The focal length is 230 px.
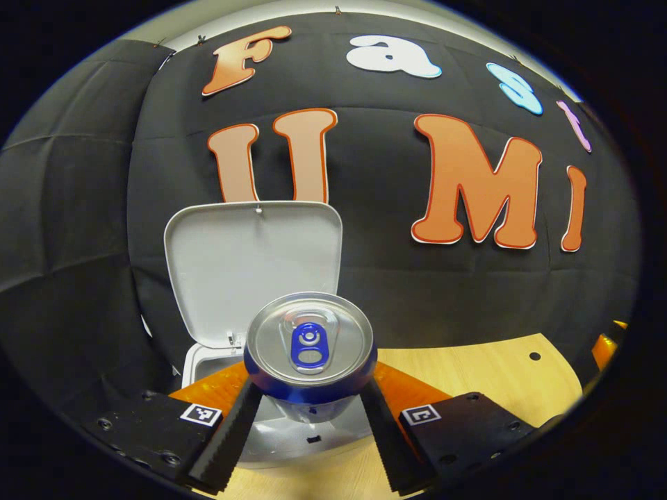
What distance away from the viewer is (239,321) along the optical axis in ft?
0.852

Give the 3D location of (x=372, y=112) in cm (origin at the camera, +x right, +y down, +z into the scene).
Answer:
(9.4, -33.1, 38.6)

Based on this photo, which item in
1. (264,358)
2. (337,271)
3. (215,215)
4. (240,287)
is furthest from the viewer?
(337,271)

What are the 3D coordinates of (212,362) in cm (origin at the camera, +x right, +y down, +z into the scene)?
(-16.2, 17.9, 23.6)

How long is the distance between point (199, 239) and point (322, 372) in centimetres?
20.0

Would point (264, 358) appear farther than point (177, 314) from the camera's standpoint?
No

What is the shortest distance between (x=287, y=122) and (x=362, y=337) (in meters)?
0.468

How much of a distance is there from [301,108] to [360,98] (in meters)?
0.138

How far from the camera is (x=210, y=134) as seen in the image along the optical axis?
0.451m

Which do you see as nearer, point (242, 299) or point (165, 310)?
point (242, 299)

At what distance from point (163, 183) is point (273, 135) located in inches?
13.95

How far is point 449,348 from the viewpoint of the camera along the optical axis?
62.1 centimetres

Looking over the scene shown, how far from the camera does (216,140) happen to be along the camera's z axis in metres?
0.449

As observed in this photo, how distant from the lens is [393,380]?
10.2cm

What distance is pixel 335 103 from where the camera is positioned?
0.396m

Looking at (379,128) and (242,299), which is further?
(379,128)

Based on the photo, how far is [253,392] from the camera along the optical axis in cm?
9.1

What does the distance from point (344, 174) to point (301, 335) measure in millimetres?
411

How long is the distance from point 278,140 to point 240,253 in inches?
13.80

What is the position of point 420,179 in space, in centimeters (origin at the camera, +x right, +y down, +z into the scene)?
(18.8, -16.8, 42.6)

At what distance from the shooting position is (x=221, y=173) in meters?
0.478

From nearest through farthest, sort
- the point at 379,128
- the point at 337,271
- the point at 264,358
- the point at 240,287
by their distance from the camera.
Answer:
the point at 264,358 → the point at 240,287 → the point at 337,271 → the point at 379,128

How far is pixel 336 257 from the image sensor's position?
0.961 ft
